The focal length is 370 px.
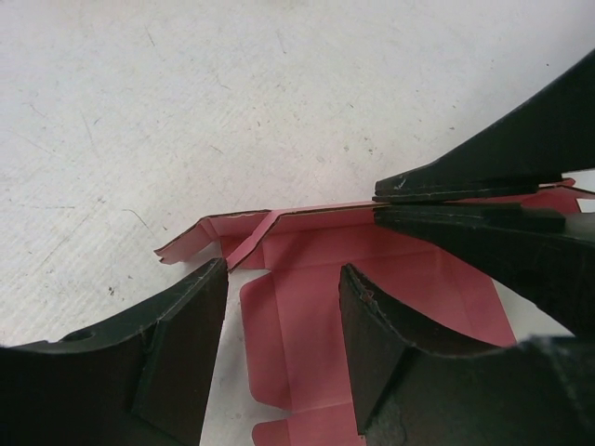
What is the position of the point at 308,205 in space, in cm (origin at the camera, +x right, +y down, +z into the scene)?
(0.8, -1.4, 24.3)

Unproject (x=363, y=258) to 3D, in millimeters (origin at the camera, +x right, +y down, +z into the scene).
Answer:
(43, 20, 232)

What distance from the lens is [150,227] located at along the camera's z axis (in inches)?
8.79

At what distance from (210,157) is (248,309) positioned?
0.342ft

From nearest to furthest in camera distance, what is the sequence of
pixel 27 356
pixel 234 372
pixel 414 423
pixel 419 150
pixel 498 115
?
pixel 27 356 < pixel 414 423 < pixel 234 372 < pixel 419 150 < pixel 498 115

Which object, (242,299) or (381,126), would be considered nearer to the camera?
(242,299)

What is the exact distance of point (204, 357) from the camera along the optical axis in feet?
0.377

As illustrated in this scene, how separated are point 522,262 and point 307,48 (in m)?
0.243

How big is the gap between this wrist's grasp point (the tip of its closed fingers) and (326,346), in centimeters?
8.3

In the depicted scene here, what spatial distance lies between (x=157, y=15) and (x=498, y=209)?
286 millimetres

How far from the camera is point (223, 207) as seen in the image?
0.764ft

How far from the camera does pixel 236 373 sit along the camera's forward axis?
201 mm

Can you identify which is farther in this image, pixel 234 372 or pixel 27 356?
pixel 234 372

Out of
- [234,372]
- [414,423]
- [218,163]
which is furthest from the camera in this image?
[218,163]

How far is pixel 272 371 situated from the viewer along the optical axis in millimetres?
203

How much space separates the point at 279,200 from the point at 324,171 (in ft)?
0.127

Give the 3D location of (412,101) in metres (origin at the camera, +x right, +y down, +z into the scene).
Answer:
(0.091, -0.097, 0.282)

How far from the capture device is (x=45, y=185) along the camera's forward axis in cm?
22.4

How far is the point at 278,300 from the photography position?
216 millimetres

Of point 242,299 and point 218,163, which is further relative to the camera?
point 218,163

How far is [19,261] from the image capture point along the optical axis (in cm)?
20.7

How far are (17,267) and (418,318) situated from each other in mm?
222

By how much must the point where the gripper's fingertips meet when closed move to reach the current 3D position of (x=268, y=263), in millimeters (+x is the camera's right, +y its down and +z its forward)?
(-12, 5, 73)

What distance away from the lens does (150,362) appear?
0.242 ft

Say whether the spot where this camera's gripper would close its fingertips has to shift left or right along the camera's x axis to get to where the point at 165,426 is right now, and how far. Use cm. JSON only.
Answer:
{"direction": "left", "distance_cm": 2.5}

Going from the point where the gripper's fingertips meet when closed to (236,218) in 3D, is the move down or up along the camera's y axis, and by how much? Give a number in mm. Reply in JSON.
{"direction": "up", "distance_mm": 21}

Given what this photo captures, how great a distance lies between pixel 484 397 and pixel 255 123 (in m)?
0.241
